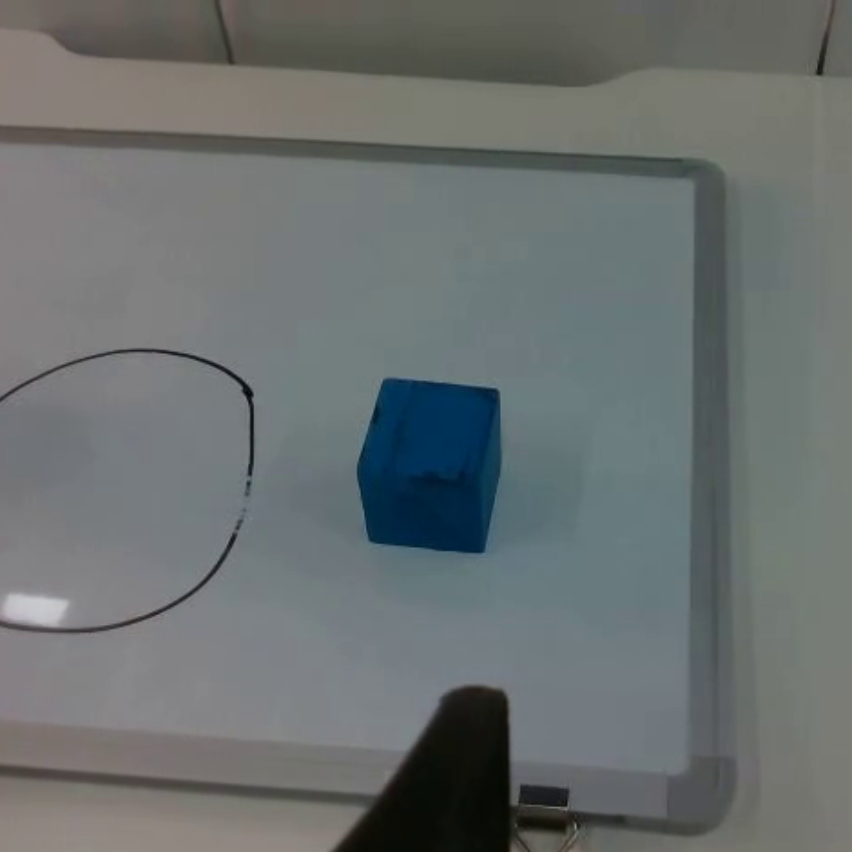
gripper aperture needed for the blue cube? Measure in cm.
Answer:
approx. 5.8 centimetres
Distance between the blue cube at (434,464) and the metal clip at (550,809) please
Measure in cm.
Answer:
approx. 13.4 centimetres
